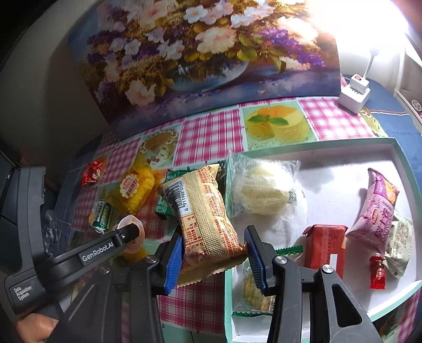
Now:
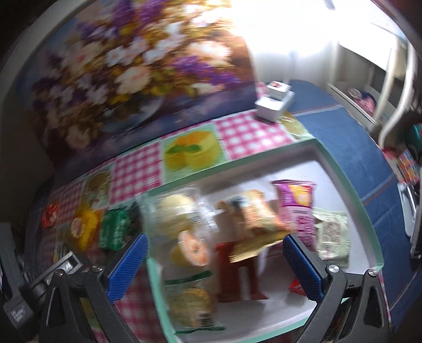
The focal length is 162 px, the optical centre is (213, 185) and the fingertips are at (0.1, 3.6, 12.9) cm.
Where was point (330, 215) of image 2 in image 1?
[402, 218]
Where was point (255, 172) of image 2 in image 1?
[344, 157]
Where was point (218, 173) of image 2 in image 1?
[312, 150]
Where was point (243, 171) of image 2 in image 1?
[335, 153]
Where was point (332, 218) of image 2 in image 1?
[404, 221]
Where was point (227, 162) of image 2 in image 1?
[319, 141]
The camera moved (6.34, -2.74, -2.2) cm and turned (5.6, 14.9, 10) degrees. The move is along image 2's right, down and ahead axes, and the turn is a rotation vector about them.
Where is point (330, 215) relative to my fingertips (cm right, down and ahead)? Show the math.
Match in image 1: (402, 218)
Lens distortion: too large to triangulate
Estimated depth ~ 17.7 cm
Right of the camera ~ 15.9 cm
Down from the camera ~ 4.1 cm
Offset = (right, down, depth) - fingertips = (15.9, 4.1, 17.7) - (0.1, 3.6, 12.9) = (15.8, 0.5, 4.8) cm
Between the fingers? no
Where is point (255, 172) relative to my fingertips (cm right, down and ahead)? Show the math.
Match in image 1: (344, 157)
Lens distortion: too large to triangulate
Estimated depth ~ 24.3 cm
Right of the camera ~ 6.4 cm
Down from the camera ~ -2.1 cm
Offset = (right, down, depth) - fingertips = (6.4, -2.1, 24.3) - (0.1, 3.6, 12.9) = (6.3, -5.7, 11.4) cm
Between the fingers? no
